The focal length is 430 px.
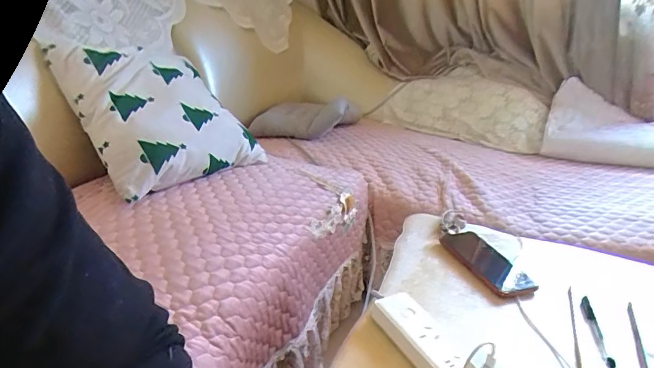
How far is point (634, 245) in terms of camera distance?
1.053m

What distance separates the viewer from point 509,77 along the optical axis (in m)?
1.807

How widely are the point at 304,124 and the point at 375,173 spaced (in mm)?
368

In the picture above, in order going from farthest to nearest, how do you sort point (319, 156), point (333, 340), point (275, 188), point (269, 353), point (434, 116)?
point (434, 116), point (319, 156), point (333, 340), point (275, 188), point (269, 353)

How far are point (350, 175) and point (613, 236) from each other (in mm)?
689

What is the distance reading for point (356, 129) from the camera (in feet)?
5.195

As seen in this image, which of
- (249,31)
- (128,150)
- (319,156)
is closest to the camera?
(128,150)

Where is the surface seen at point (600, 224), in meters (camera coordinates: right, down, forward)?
(0.727, 0.109, 1.134)

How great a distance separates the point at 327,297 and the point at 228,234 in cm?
34.3

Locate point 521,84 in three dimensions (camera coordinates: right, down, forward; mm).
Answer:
(823, -423, 1808)

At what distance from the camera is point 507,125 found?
1663 mm

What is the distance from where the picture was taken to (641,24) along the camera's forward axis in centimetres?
179.4

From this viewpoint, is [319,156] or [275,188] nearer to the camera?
[275,188]

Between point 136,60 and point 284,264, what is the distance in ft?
1.921

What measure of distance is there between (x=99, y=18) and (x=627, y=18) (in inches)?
78.18

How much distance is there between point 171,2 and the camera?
4.236 ft

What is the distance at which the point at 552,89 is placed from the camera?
1.857m

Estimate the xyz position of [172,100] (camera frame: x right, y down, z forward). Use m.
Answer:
(-0.350, -0.190, 0.968)

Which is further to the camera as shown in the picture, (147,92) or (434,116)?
(434,116)

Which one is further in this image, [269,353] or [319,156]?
[319,156]

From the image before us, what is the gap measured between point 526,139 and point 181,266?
143.5cm

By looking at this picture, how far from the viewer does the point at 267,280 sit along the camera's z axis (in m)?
0.730

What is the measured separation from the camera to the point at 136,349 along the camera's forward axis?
28.7 centimetres
